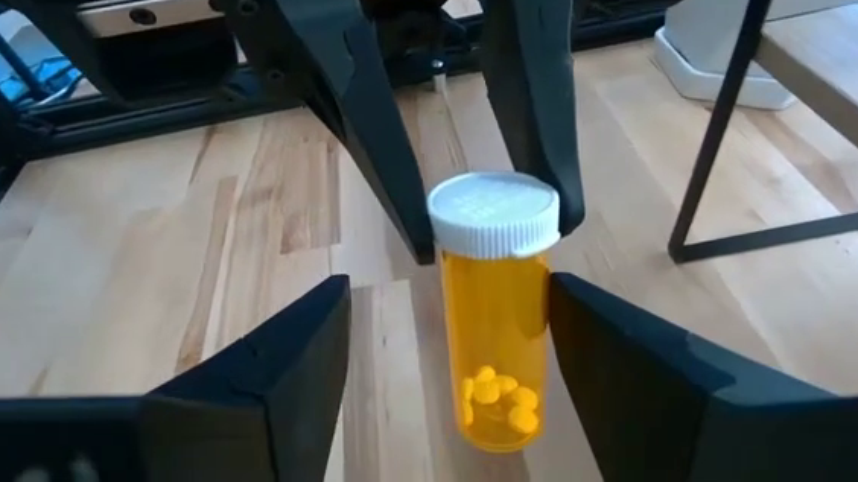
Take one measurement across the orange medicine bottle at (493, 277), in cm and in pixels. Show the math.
True span ≈ 6.0 cm
Opposite edges: (493, 172), (493, 452)
Span in the image = 452 - 172 = 280 px
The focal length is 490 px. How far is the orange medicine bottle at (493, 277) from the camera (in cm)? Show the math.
Depth = focal length * true span / span in the image = 490 * 6.0 / 280 = 10.5 cm
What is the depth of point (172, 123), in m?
0.47
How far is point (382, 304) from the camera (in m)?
0.30
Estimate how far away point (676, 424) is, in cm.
6.4
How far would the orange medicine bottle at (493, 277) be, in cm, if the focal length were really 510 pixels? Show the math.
Depth = focal length * true span / span in the image = 510 * 6.0 / 280 = 10.9 cm
